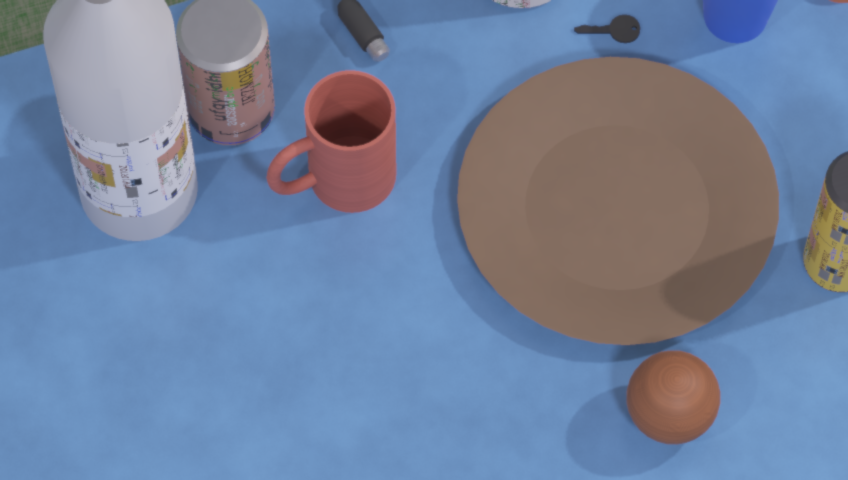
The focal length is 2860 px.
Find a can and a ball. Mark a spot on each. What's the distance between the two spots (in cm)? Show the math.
Can: pixel (226, 69), depth ≈ 204.4 cm
Ball: pixel (673, 397), depth ≈ 199.5 cm
Gap in the image plane ≈ 39.1 cm
Depth gap = 204.4 - 199.5 = 4.9 cm
Distance = sqrt(gap in the image plane^2 + depth gap^2) = sqrt(39.1^2 + 4.9^2) = 39.4 cm
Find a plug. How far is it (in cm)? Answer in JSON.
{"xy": [363, 29], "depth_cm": 217.3}
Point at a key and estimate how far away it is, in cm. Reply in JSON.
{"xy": [615, 29], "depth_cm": 219.2}
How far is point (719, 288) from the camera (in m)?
2.085
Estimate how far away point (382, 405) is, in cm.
206.0
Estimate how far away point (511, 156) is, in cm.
213.7
